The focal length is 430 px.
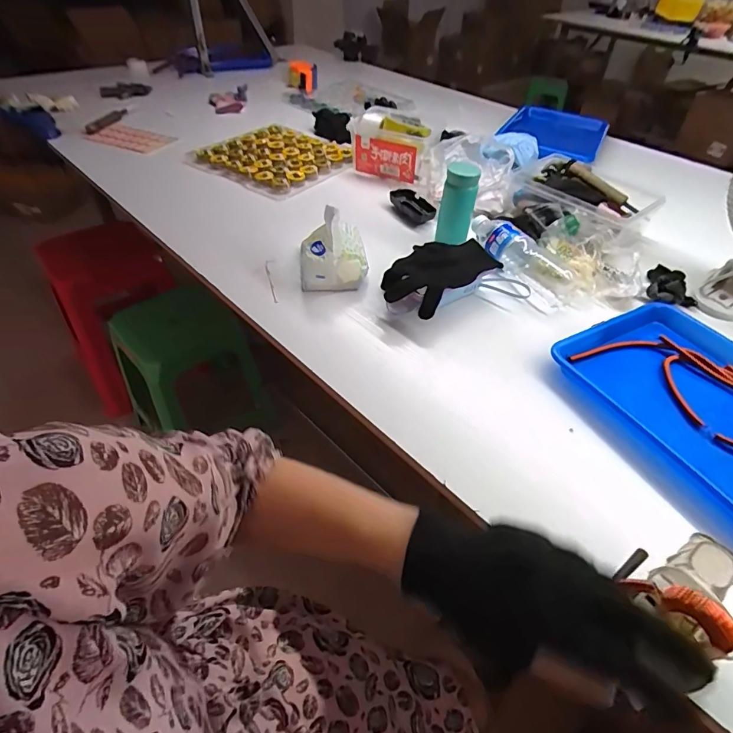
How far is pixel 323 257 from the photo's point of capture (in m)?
0.64

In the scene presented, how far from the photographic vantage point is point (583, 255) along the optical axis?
66.8 cm

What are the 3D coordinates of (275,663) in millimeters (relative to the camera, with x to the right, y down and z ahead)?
(-99, 321, 468)

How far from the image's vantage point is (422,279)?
1.976 feet

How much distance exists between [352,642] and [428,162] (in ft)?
3.19

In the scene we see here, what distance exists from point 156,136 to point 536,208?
90.3cm

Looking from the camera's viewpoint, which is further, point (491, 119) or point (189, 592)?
point (491, 119)

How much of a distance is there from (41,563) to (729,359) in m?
0.75

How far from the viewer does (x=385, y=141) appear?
3.064 ft

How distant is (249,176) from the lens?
918mm

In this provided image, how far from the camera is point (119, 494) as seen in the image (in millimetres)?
198

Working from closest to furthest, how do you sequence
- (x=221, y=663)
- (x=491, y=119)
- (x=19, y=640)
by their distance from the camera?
1. (x=19, y=640)
2. (x=221, y=663)
3. (x=491, y=119)

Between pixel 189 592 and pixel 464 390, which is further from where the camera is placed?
pixel 464 390

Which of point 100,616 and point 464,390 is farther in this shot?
point 464,390

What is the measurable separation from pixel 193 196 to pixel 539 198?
0.80 meters

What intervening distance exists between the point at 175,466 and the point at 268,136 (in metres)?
1.01

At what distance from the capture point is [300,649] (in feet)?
1.63

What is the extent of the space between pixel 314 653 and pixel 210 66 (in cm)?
171.4

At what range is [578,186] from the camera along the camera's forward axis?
84.8cm

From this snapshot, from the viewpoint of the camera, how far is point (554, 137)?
50.88 inches

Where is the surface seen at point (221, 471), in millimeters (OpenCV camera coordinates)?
(-103, 75, 308)

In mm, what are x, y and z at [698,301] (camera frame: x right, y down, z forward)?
(532, -105, 692)

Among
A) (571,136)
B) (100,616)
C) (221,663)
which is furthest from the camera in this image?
(571,136)
